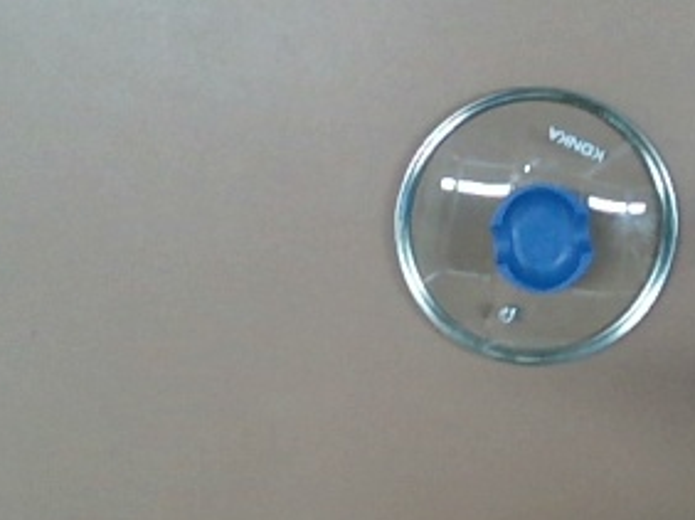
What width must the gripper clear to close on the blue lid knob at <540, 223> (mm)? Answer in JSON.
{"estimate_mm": 52}
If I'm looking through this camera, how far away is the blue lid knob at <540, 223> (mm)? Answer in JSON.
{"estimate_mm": 534}
